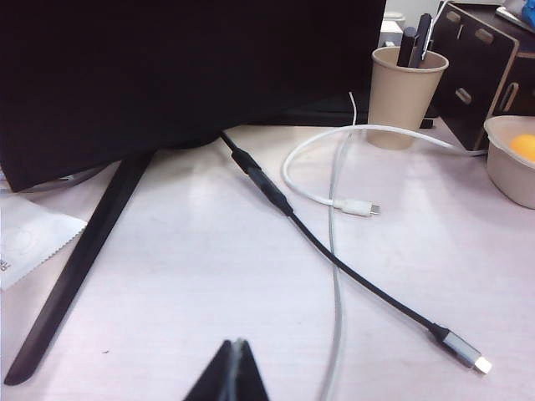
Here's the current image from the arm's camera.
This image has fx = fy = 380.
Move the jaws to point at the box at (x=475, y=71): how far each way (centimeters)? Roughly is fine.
22 right / 0 up

